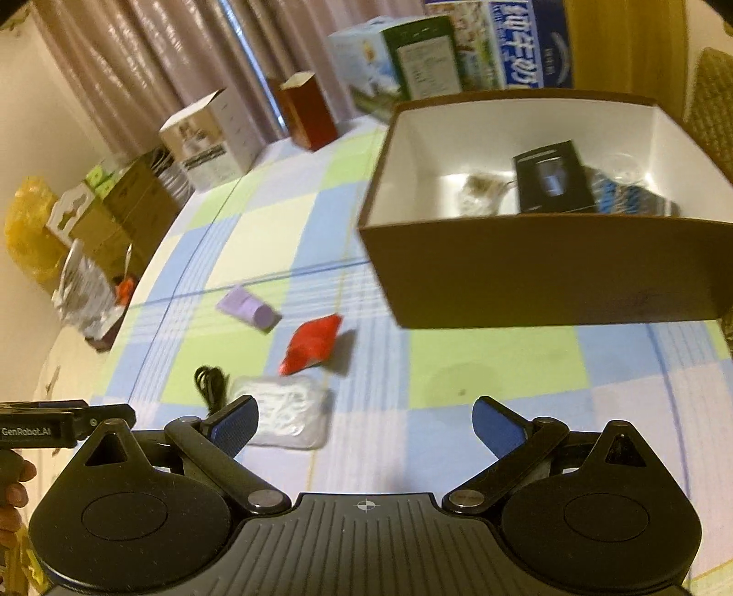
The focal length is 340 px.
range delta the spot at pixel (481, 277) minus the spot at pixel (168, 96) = -94.8 centimeters.
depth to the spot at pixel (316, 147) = 60.7 centimeters.
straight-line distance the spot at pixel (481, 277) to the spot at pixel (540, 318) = 7.3 centimeters.
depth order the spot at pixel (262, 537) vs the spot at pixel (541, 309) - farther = The spot at pixel (541, 309).
